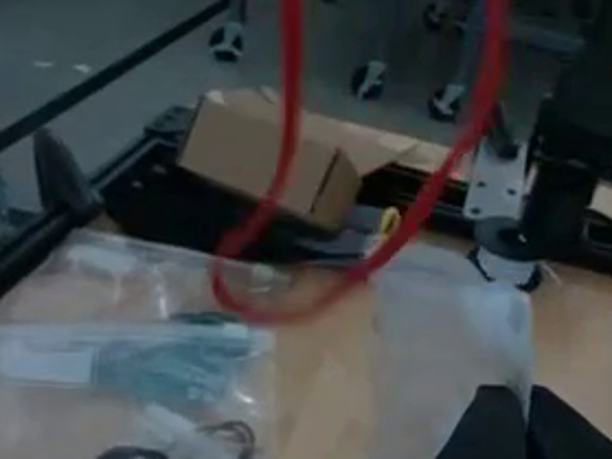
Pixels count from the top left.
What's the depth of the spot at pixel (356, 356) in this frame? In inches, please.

19 in.

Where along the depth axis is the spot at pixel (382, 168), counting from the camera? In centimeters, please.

68 cm.

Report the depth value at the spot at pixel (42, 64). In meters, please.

2.70 m.

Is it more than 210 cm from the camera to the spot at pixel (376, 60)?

Yes.

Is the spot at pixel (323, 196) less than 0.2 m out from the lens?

No.

